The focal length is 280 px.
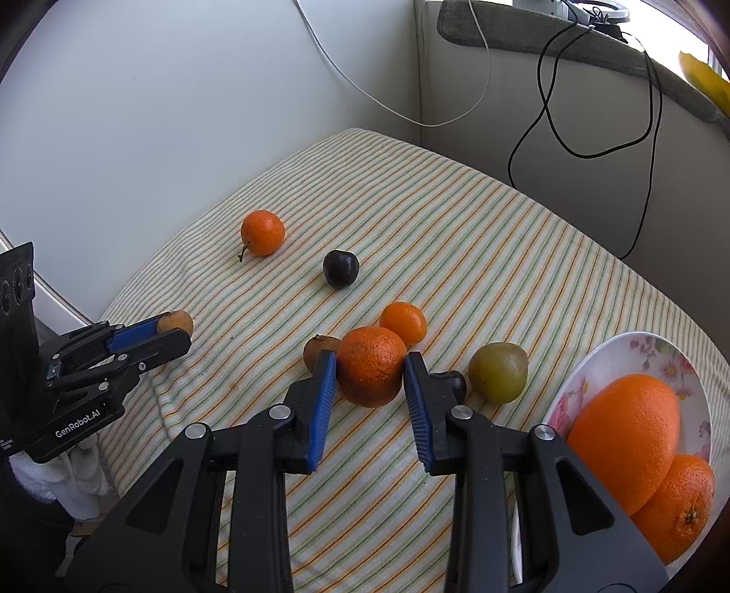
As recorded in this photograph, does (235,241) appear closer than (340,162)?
Yes

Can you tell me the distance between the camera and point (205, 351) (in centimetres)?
17.4

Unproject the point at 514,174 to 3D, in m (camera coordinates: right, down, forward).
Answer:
(0.238, -0.182, 0.379)

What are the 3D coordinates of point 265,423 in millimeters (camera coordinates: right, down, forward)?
(-29, 39, 71)

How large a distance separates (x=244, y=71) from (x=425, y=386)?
0.327 meters

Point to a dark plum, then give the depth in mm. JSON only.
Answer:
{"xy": [340, 267], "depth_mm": 183}

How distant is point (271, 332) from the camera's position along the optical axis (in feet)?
0.584

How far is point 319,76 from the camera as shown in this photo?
0.901 ft

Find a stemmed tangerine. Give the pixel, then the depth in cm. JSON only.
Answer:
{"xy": [263, 231], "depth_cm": 20.4}

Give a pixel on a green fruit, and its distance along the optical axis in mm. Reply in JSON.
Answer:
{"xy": [498, 371], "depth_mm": 122}

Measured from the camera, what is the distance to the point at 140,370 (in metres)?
0.120

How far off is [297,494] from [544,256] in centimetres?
23.0

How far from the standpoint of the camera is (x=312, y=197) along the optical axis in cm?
25.7

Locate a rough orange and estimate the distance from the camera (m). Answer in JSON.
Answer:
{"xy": [371, 371], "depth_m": 0.114}

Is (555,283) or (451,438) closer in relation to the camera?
(451,438)

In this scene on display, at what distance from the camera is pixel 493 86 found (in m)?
0.297

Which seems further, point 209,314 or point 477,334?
point 209,314

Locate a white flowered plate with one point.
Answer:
[607, 351]

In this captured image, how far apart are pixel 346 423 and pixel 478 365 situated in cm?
7.6

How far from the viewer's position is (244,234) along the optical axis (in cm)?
20.6

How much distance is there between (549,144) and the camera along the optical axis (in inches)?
11.77

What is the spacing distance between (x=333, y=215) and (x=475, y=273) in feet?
0.420

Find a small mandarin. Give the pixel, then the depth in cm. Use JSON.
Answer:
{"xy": [404, 323], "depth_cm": 15.4}
